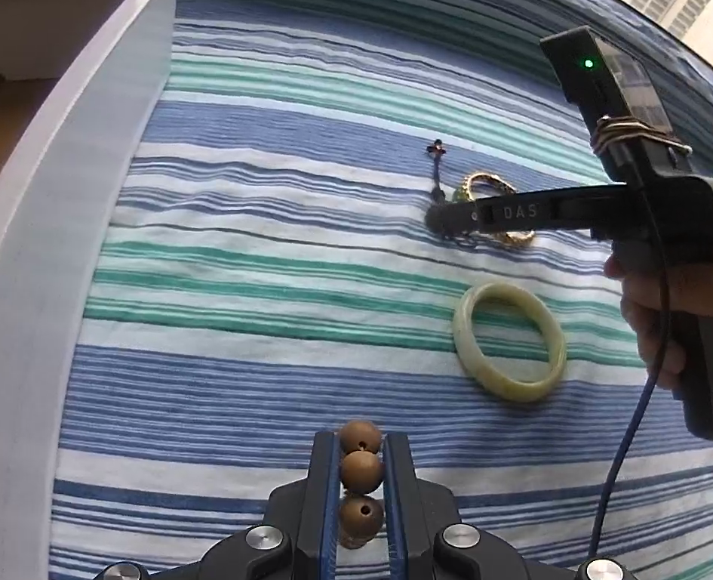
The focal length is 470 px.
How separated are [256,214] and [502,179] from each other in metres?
0.195

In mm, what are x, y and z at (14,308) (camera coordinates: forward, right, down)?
(125, -114, 4)

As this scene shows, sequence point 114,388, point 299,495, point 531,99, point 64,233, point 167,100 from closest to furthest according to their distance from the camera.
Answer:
1. point 299,495
2. point 64,233
3. point 114,388
4. point 167,100
5. point 531,99

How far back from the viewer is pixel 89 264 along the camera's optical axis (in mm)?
208

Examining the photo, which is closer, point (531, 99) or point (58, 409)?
point (58, 409)

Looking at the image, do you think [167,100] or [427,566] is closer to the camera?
[427,566]

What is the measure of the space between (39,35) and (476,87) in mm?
406

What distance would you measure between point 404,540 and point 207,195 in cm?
23.5

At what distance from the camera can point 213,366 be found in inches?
8.29

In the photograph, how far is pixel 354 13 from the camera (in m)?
0.454

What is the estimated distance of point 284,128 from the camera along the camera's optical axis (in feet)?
1.034

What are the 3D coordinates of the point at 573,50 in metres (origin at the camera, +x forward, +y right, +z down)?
(0.175, 0.098, -0.111)

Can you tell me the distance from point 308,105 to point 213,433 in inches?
10.02

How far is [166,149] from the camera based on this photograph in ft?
0.908

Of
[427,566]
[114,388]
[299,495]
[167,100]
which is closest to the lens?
[427,566]

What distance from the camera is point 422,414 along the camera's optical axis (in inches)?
8.99

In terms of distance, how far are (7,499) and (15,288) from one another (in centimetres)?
7.2

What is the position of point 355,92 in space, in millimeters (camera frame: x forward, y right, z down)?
(367, -1, -166)

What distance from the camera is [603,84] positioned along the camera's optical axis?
16.9 centimetres

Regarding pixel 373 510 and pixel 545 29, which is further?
pixel 545 29

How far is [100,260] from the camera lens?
221 mm

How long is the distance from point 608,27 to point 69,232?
618 mm

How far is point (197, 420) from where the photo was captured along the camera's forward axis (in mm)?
194
